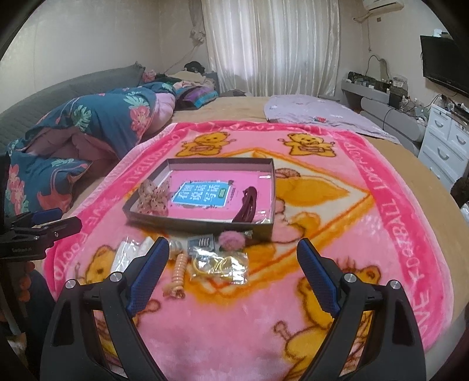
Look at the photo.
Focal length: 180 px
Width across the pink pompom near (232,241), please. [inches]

approx. 1.6 in

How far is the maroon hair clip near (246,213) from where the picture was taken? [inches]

approx. 12.7 in

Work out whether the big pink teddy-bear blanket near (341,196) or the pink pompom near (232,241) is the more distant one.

the big pink teddy-bear blanket

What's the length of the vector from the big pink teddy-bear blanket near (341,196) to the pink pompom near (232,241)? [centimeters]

approx. 27.0 cm

